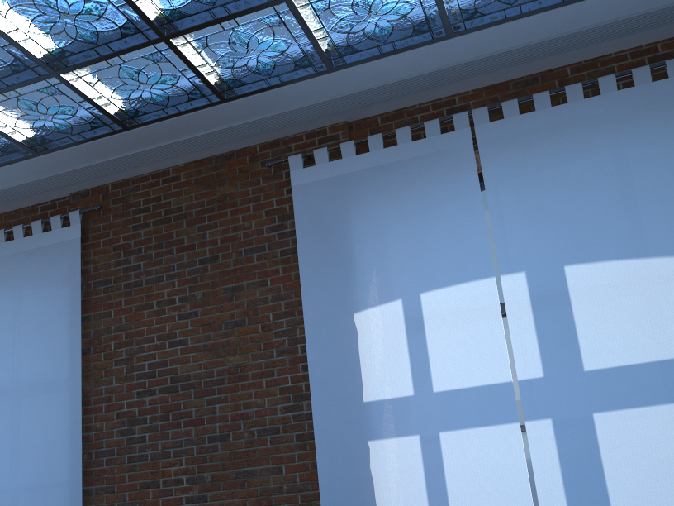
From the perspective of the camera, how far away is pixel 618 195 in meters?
4.58

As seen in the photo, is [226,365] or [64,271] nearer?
[226,365]

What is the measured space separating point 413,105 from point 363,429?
2315mm

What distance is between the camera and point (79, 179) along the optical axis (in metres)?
5.82

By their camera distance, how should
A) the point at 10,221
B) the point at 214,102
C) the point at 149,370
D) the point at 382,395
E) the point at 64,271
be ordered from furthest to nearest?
1. the point at 10,221
2. the point at 64,271
3. the point at 149,370
4. the point at 214,102
5. the point at 382,395

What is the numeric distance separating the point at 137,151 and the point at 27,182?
3.31ft

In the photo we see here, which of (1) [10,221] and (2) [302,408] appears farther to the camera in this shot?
(1) [10,221]

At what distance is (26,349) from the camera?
5.67m

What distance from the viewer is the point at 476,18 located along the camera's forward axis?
4.48 metres

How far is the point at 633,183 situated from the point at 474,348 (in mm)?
1396

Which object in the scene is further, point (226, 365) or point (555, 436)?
point (226, 365)

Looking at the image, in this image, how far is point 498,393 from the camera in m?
4.46

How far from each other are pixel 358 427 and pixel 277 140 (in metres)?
2.24

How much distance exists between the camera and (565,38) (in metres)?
4.73

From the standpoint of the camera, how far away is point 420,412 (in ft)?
15.0

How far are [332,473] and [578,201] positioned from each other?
232 cm

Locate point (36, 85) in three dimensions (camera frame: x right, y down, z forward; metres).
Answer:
(-1.89, -1.05, 4.63)

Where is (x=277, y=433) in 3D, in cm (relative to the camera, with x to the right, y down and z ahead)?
(-40, 123, 491)

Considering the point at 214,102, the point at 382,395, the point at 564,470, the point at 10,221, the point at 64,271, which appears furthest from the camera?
the point at 10,221

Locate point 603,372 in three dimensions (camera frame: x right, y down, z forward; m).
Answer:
(1.57, 0.70, 4.31)

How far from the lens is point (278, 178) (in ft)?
18.0

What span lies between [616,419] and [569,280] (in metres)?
0.87

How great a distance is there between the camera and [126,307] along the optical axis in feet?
18.3
